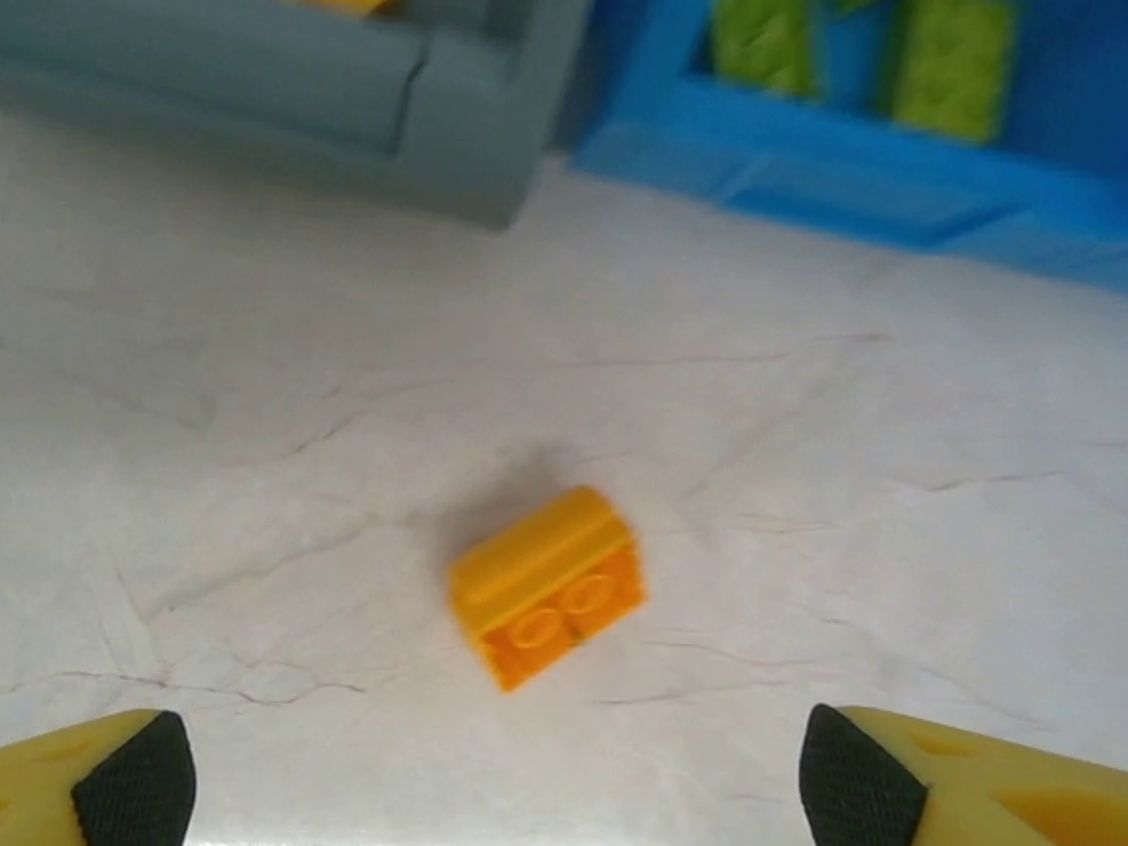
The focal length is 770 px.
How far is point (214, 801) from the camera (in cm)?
19.9
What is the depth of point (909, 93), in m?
0.227
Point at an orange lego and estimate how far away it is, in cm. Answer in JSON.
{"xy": [555, 578], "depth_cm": 18.6}
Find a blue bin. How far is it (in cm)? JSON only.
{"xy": [1034, 202], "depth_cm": 19.4}
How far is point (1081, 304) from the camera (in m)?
0.263
